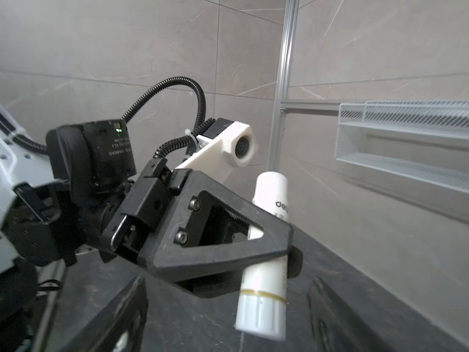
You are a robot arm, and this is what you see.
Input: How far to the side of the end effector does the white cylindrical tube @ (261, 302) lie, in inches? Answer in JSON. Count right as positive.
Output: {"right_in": 0.7}
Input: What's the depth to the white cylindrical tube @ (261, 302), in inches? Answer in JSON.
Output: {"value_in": 4.1}
